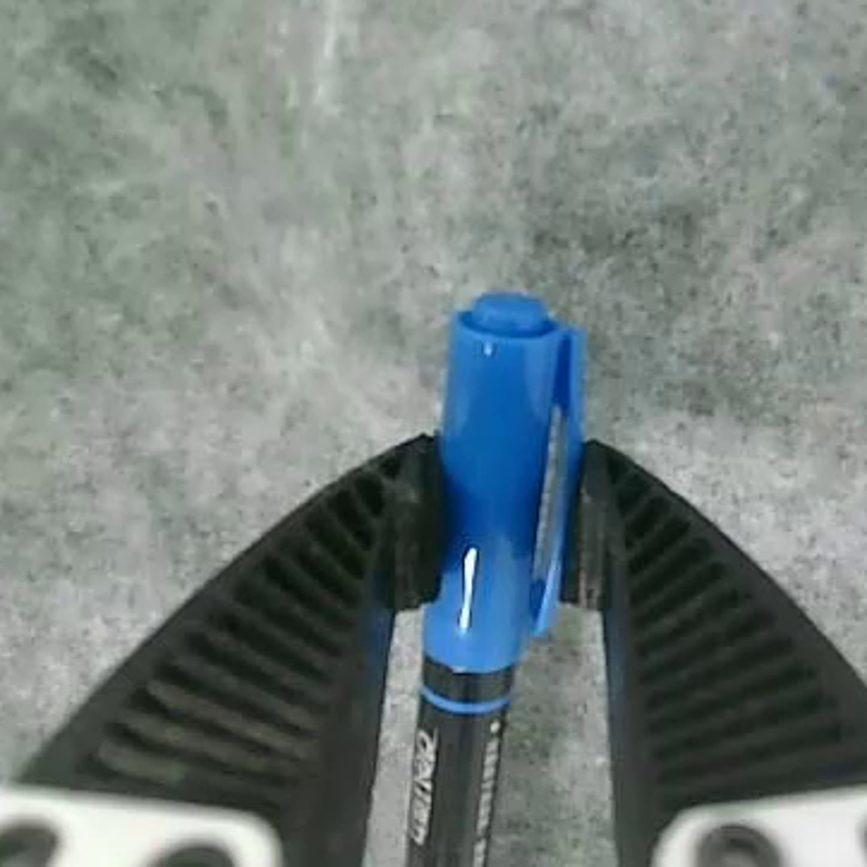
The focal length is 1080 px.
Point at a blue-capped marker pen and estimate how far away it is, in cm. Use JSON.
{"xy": [513, 362], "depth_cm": 11.4}
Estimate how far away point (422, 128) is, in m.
0.126
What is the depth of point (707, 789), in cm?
8.3
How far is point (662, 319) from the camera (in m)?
0.132
